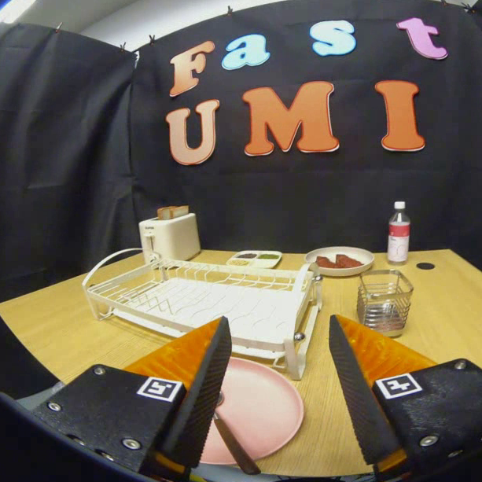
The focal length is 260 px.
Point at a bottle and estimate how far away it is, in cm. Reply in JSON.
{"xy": [398, 233], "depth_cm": 63.0}
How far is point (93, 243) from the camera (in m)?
0.894
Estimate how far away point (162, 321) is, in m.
0.299
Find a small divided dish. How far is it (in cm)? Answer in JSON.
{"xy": [255, 258], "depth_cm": 74.7}
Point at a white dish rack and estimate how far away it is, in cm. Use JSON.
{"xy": [207, 298], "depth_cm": 48.0}
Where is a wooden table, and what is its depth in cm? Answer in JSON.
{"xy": [474, 330], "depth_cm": 28.0}
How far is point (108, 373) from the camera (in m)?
0.063
